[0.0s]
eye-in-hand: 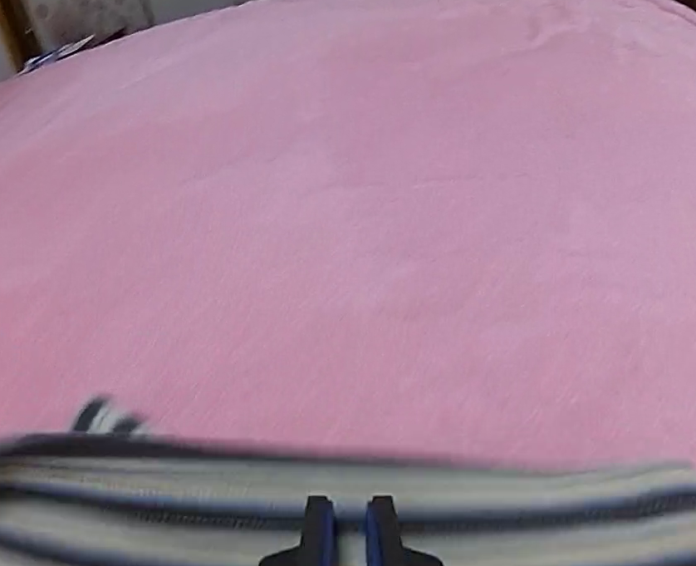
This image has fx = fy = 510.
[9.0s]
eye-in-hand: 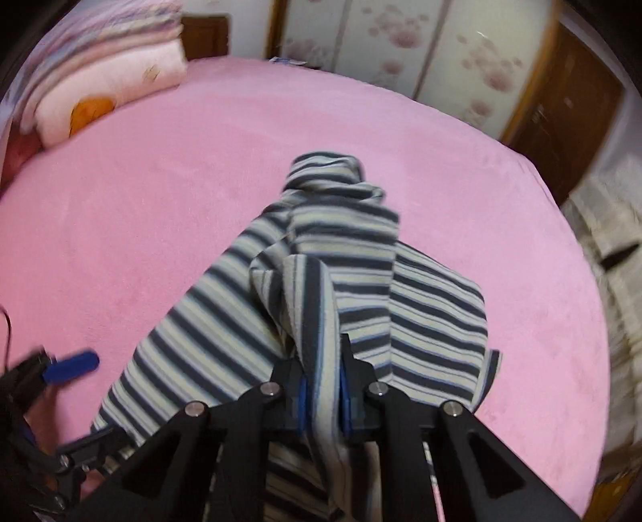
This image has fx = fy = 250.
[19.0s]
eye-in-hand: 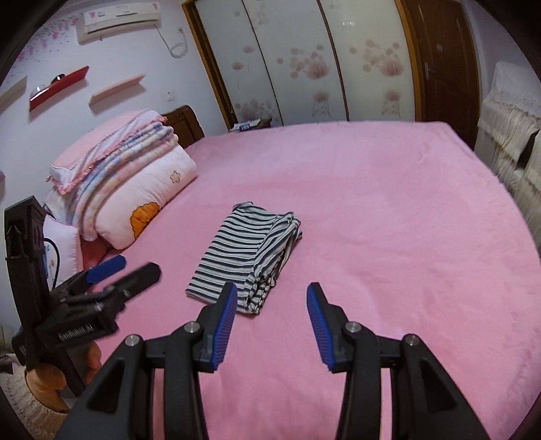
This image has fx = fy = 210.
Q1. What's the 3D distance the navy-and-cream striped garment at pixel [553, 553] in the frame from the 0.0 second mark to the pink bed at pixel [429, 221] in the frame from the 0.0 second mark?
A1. About 6.6in.

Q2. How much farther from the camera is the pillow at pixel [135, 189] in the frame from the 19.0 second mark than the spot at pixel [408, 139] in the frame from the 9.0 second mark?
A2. 9.6in.

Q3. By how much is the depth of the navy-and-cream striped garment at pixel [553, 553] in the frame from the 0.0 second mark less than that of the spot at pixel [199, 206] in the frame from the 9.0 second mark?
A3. 5.6in.

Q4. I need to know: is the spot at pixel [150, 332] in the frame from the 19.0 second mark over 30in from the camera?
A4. Nope.

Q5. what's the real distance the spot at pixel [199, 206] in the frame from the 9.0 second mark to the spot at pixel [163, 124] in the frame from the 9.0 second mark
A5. About 14.8in.

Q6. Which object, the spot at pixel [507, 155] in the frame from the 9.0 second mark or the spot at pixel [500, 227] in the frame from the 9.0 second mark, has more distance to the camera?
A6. The spot at pixel [507, 155] in the frame from the 9.0 second mark.

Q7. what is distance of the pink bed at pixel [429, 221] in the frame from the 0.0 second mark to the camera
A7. About 9.5in.

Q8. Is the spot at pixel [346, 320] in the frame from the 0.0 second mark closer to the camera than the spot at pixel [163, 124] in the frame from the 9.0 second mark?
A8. Yep.

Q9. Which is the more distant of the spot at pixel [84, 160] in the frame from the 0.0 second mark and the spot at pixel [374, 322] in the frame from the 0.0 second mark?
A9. The spot at pixel [84, 160] in the frame from the 0.0 second mark.

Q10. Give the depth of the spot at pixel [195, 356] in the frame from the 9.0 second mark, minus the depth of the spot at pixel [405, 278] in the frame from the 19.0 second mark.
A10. -8.8in.

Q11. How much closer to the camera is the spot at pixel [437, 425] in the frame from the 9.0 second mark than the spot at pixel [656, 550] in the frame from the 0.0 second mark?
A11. 1.2in.

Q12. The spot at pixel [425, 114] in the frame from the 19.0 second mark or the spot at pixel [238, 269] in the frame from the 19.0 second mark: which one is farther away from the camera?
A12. The spot at pixel [425, 114] in the frame from the 19.0 second mark.

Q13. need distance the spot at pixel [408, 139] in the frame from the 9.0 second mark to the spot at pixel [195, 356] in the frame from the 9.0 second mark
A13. About 23.2in.

